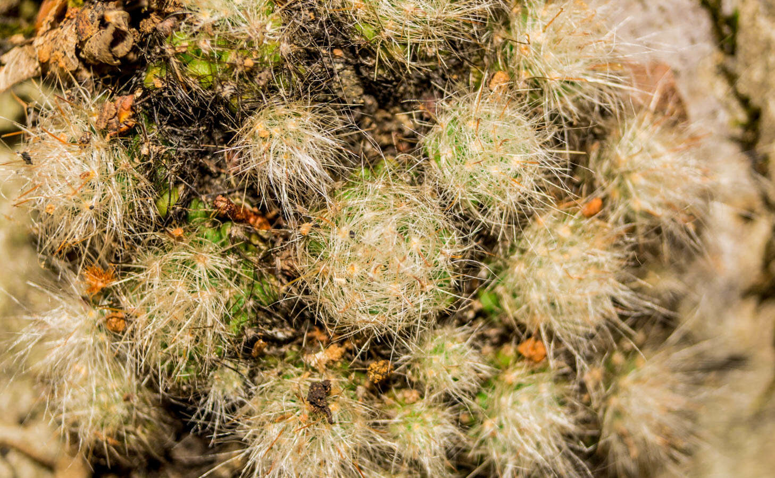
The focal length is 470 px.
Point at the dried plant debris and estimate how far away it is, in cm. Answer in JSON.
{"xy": [320, 398], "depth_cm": 10.1}
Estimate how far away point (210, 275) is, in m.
0.101
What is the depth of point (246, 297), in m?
0.104
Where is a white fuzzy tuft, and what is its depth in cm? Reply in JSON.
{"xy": [380, 258], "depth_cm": 9.6}
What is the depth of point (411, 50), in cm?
10.4
